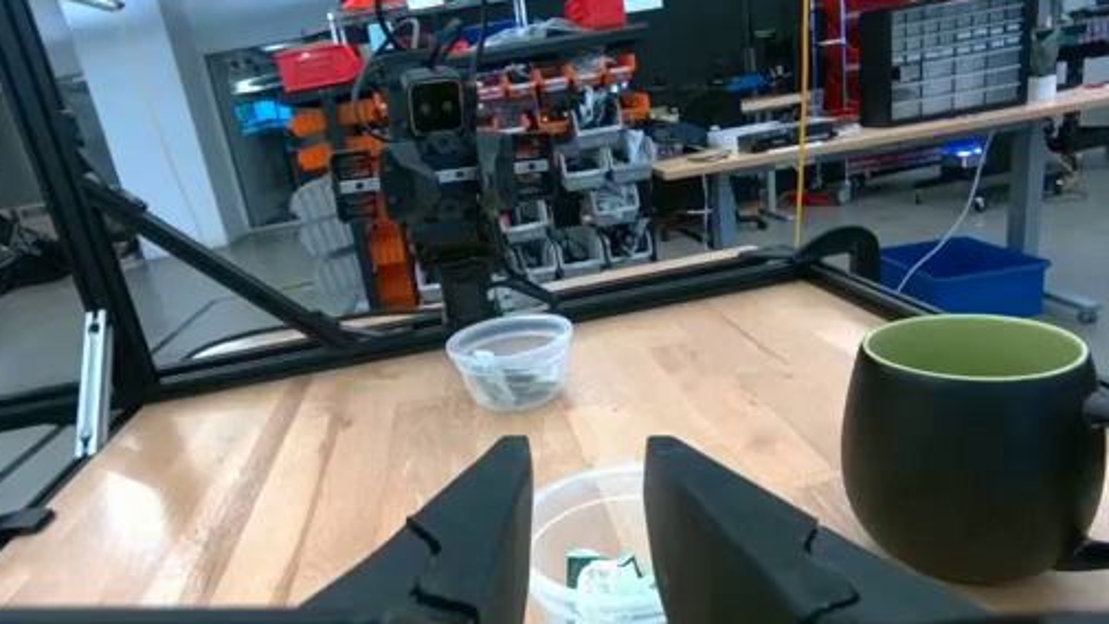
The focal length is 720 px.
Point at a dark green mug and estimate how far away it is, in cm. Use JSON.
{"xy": [978, 414], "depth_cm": 28.1}
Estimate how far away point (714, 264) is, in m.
0.824
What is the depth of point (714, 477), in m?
0.089
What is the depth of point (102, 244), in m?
0.707
